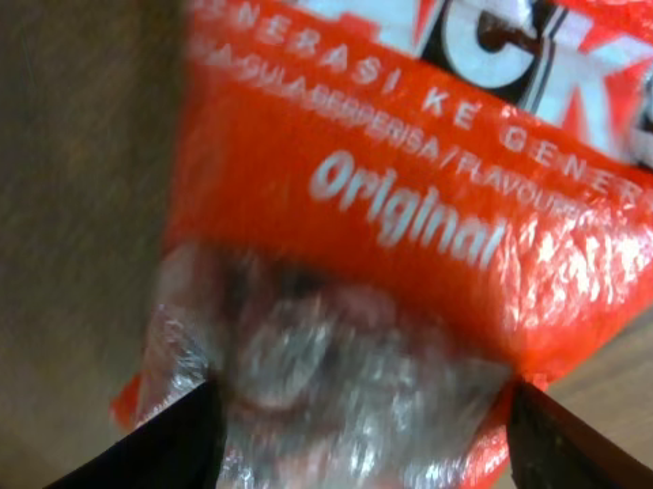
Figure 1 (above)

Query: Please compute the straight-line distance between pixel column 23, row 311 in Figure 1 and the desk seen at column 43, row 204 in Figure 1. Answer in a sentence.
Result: A string stretched from pixel column 23, row 311 in Figure 1 to the desk seen at column 43, row 204 in Figure 1 would measure 1.8 inches.
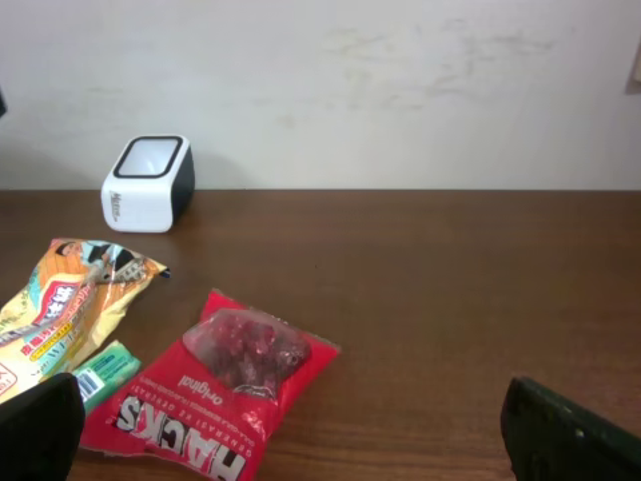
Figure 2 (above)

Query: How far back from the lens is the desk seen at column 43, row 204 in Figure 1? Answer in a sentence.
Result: From where the picture was taken, the desk seen at column 43, row 204 in Figure 1 is about 5.0 inches away.
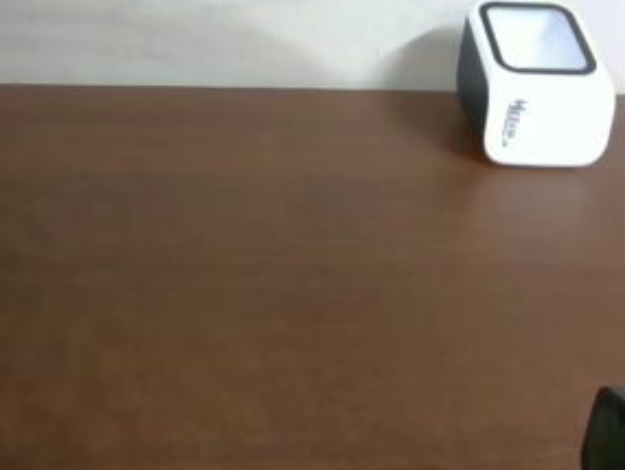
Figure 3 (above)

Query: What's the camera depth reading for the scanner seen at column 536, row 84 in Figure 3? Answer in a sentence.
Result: The distance between the camera and the scanner seen at column 536, row 84 in Figure 3 comes out to 19.8 inches.
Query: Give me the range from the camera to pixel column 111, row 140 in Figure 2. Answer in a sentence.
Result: Pixel column 111, row 140 in Figure 2 appears at a camera distance of 24.0 inches.
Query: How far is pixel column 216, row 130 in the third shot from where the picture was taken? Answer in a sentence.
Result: Seen from the camera, pixel column 216, row 130 in the third shot lies at a depth of 21.4 inches.
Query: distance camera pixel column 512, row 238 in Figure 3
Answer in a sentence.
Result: Pixel column 512, row 238 in Figure 3 lies at roughly 17.8 inches from the camera.
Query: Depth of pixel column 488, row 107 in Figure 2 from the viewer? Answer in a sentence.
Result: The distance between the camera and pixel column 488, row 107 in Figure 2 comes out to 22.1 inches.
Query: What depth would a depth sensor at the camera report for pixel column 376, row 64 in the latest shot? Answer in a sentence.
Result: The camera is separated from pixel column 376, row 64 in the latest shot by 24.6 inches.
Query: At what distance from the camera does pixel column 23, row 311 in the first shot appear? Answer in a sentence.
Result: Pixel column 23, row 311 in the first shot appears at a camera distance of 5.9 inches.
